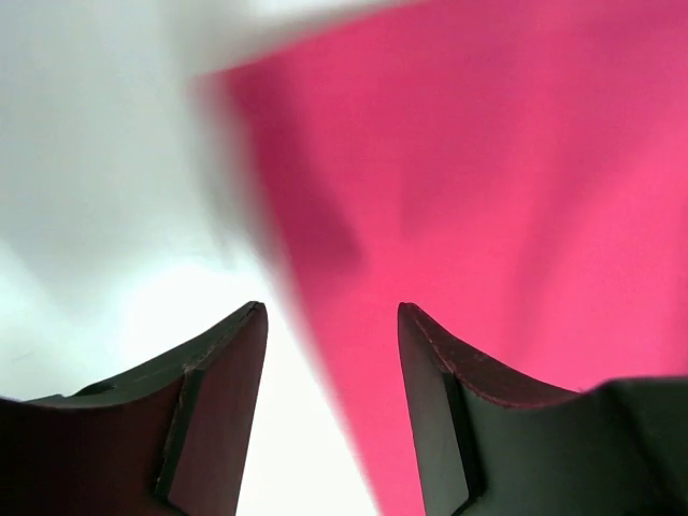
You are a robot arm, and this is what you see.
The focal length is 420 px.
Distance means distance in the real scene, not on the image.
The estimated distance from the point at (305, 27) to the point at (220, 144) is 0.046 meters.
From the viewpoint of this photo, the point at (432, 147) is 0.154 meters away.
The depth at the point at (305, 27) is 0.129 meters.
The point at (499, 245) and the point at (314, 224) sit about 0.081 meters from each other.
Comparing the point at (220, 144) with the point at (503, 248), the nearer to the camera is the point at (220, 144).
